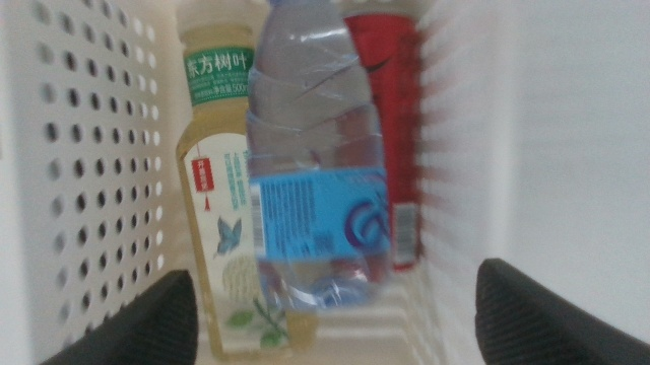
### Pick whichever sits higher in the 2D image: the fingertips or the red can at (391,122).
the red can at (391,122)

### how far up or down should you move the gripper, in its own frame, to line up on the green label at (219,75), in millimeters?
36 mm up

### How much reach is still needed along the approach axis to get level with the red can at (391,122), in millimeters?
139 mm

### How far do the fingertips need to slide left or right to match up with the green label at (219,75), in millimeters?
62 mm to the left

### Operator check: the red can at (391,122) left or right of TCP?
right

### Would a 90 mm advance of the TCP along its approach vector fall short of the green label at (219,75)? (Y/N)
Y

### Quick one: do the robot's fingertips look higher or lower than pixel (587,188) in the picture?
lower

